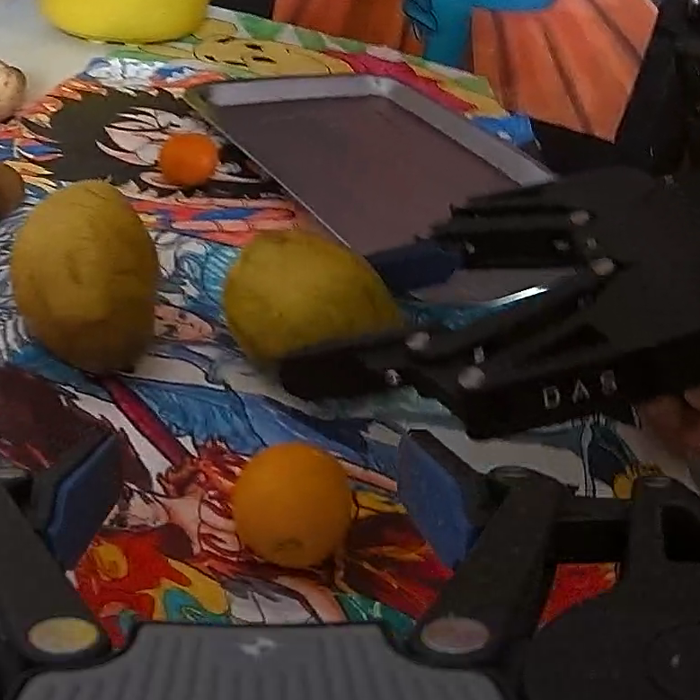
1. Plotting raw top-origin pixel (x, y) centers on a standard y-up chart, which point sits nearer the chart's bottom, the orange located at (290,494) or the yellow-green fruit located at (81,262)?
the yellow-green fruit
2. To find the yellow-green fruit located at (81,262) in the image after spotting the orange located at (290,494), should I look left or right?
left
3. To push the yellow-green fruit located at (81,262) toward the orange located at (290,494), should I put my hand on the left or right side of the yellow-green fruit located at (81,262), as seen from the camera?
left
